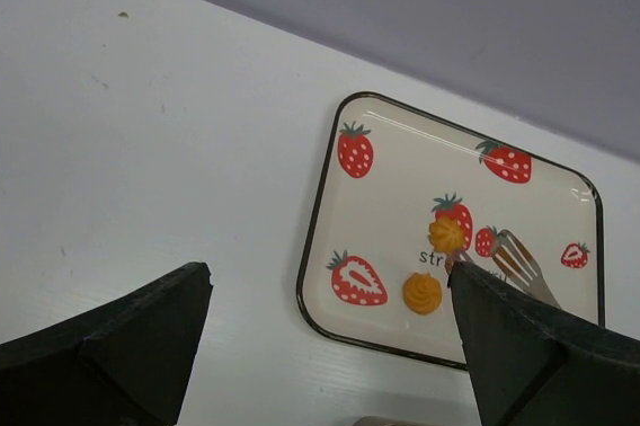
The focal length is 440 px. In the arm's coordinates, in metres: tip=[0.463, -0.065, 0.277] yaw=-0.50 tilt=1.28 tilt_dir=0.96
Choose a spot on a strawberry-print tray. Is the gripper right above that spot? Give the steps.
Strawberry-print tray: at (412, 180)
Where the gripper would land: (242, 343)
Gap right in the image ≈ 0.167 m
Gap up in the image ≈ 0.173 m
Image right, in the arm's axes = (cos(yaw), sin(yaw)) = (cos(-0.50), sin(-0.50)) = (0.878, -0.479)
Image up, in the arm's axes = (-sin(yaw), cos(yaw)) = (0.479, 0.878)
Move = gap right · image right + gap up · image up = 0.167 · (0.878, -0.479) + 0.173 · (0.479, 0.878) = (0.229, 0.072) m
Goal = tip + move = (0.463, -0.065) + (0.229, 0.072) = (0.692, 0.007) m
Distance to move = √(0.229² + 0.072²) = 0.240 m
Lined up (within 0.02 m)? 0.240 ≥ 0.02, so no
